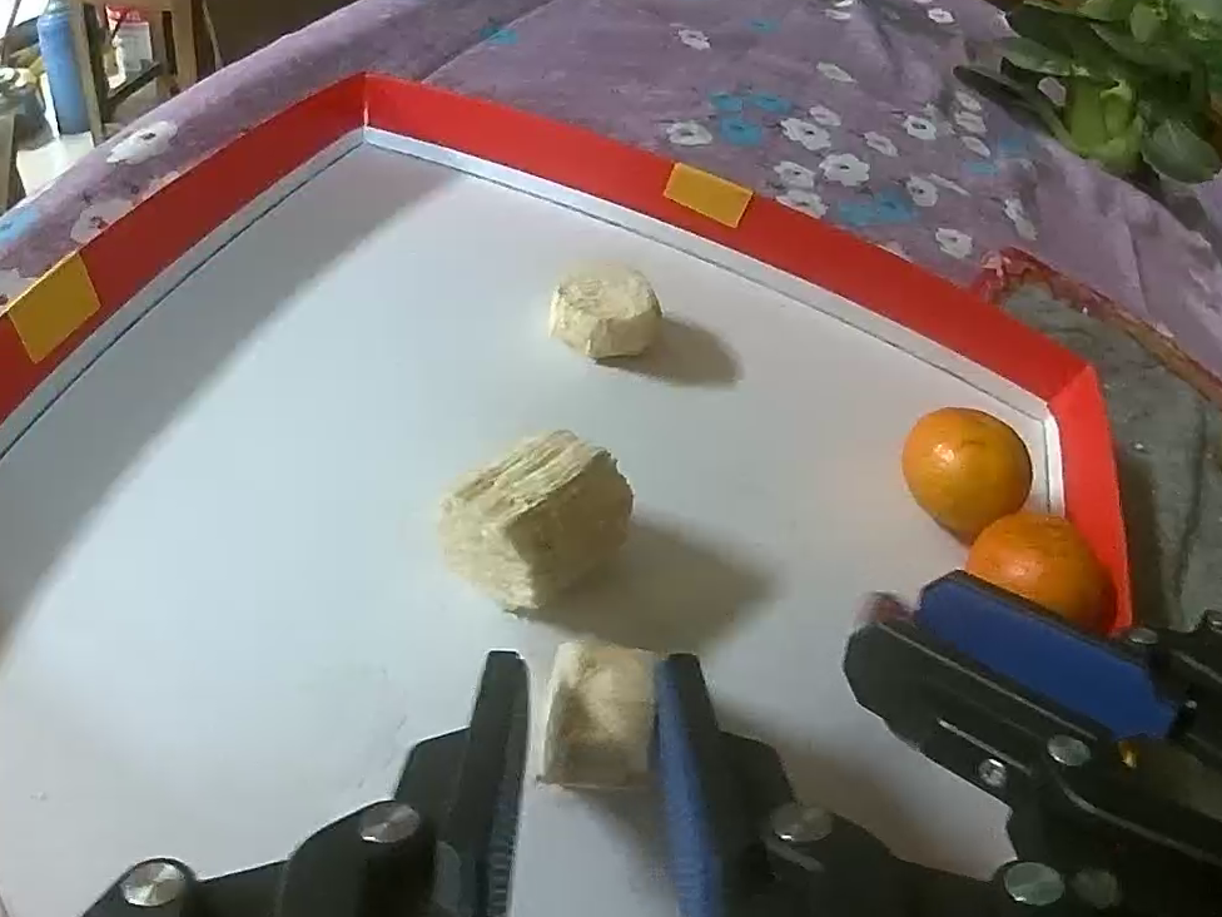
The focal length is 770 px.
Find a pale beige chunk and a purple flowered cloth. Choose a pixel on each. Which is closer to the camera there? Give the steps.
Pale beige chunk: at (530, 523), depth ≈ 12.9 cm
Purple flowered cloth: at (634, 25), depth ≈ 33.7 cm
Comparison: 12.9 < 33.7
Closer to the camera: pale beige chunk
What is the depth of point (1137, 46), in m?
0.30
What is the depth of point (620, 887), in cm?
12.1
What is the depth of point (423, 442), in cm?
16.9
